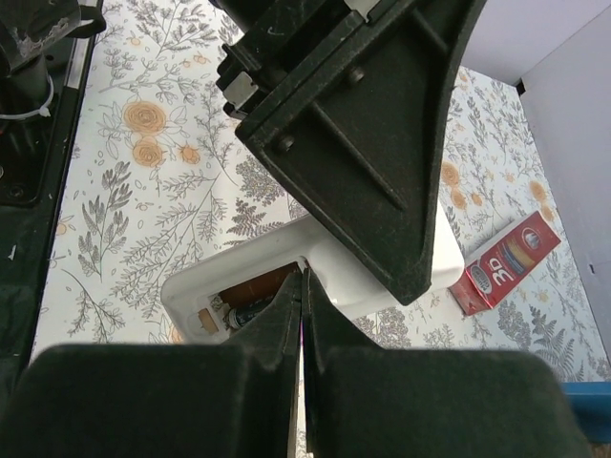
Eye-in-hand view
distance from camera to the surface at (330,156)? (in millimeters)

about 124 millimeters

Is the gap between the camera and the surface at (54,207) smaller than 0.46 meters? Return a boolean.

true

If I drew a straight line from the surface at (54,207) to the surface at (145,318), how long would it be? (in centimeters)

about 11.9 centimeters

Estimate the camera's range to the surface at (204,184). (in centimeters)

about 37.0 centimeters

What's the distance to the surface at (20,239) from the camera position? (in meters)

about 0.289 meters

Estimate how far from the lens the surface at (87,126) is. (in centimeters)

about 34.1 centimeters

